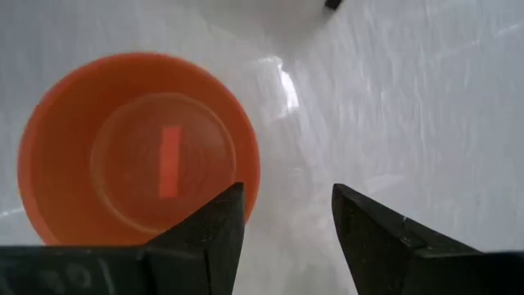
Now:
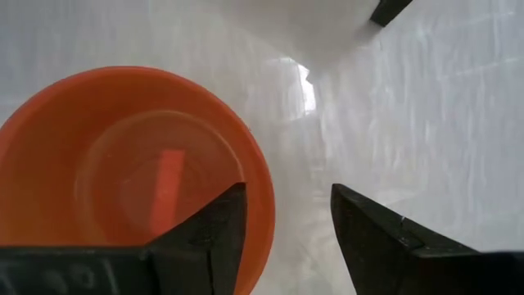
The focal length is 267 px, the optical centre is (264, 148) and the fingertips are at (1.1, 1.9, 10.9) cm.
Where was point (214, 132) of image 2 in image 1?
[211, 113]
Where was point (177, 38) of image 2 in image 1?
[163, 35]
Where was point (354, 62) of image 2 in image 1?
[318, 47]
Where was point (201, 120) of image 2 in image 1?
[196, 102]
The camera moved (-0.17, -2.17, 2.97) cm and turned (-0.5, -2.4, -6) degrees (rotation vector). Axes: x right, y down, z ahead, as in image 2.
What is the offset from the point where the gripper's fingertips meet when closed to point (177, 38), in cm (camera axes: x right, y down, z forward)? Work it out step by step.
Match in image 1: (163, 35)
Lens distortion: small, but the shift is too small to rely on once the turn is undone
Depth by eye ≈ 16.4 cm
Right of the camera ≈ -5.4 cm
Down from the camera ≈ -6.9 cm
Offset = (right, down, depth) − fingertips = (-5.4, -6.9, 16.4) − (1.1, 1.9, 10.9) = (-6.5, -8.8, 5.5) cm
Between the fingers? no
